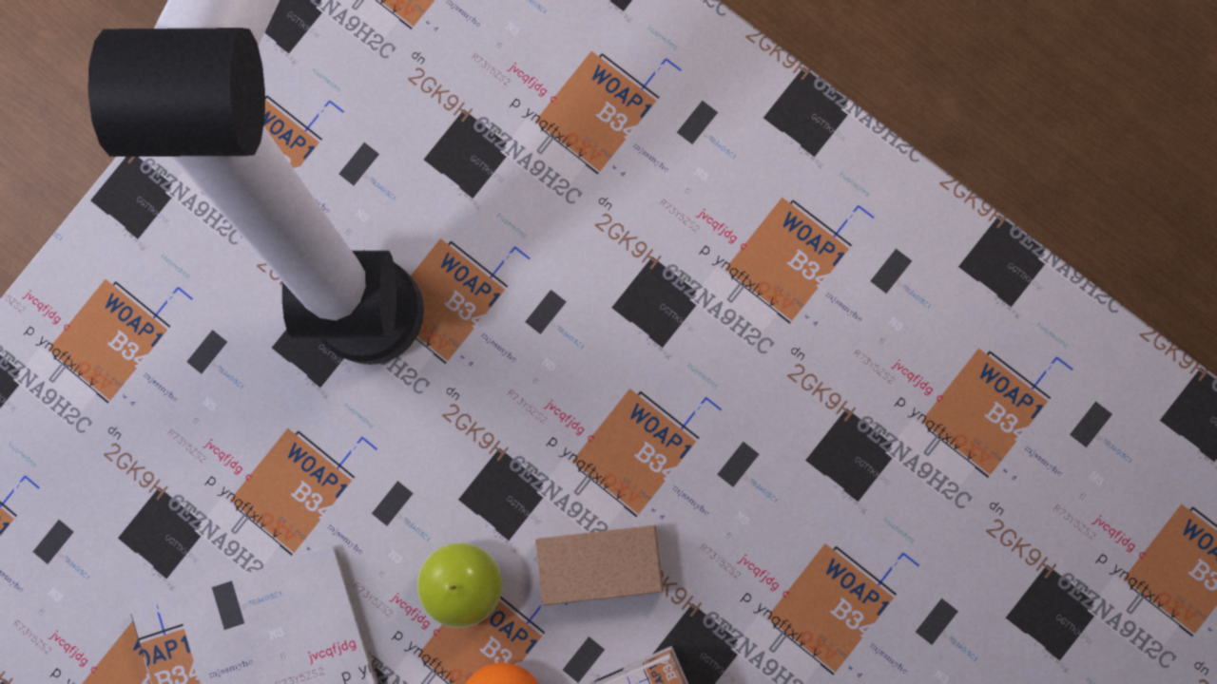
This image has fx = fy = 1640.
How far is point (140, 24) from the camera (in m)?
1.917
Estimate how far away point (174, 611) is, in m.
1.201
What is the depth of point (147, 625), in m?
1.201
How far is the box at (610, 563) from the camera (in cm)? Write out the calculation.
Real span ≈ 8.7 cm
Edge pixels: (539, 572), (659, 558)
Apparent span = √((659 − 539)² + (572 − 558)²) = 121 px
Distance from the camera = focal length × real span ÷ apparent span = 1640 × 8.7 ÷ 121 = 117.9 cm
